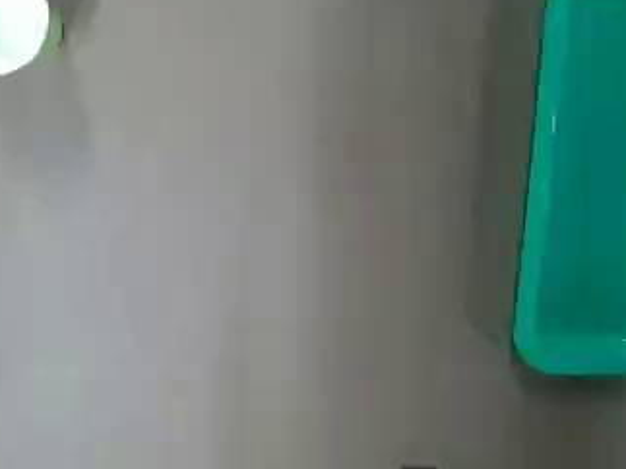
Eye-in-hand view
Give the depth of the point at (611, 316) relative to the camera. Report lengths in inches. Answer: Depth: 24.5 in.
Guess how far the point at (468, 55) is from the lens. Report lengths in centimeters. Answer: About 59.0 cm from the camera.
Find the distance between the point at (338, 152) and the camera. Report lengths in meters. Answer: That's 0.589 m.
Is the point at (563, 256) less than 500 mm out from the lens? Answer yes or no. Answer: No
